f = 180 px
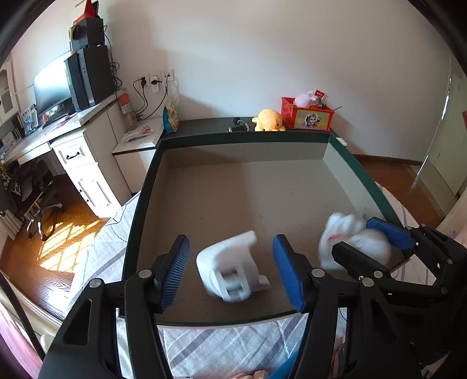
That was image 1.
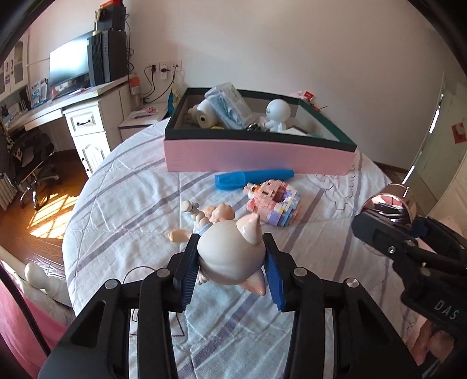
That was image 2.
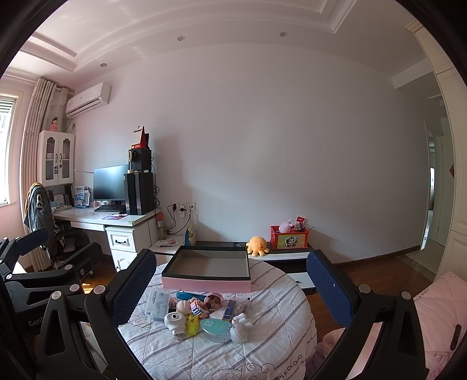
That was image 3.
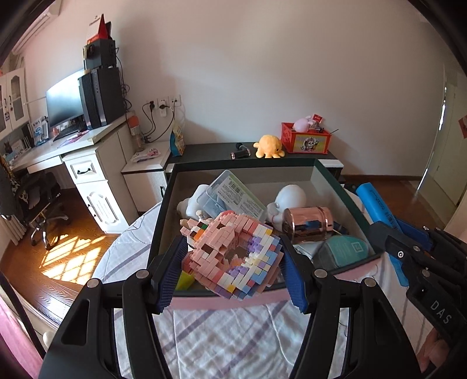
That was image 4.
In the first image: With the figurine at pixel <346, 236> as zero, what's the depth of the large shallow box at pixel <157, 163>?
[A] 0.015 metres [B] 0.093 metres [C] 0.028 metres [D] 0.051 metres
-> [B]
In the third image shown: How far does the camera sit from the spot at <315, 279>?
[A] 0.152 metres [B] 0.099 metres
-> [B]
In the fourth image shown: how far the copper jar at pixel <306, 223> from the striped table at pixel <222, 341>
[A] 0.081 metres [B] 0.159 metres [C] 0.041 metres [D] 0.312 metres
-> [B]
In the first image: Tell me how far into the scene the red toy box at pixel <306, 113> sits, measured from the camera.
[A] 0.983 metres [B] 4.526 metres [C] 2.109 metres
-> [A]
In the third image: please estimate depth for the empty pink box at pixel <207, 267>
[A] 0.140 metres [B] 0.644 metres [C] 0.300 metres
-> [B]
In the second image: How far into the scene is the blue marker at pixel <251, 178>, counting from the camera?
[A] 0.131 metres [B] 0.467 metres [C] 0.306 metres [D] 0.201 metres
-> [D]
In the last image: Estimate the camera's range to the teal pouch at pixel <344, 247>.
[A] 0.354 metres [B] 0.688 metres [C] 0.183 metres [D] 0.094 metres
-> [C]
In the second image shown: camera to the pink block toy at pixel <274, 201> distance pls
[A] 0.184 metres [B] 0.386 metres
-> [A]
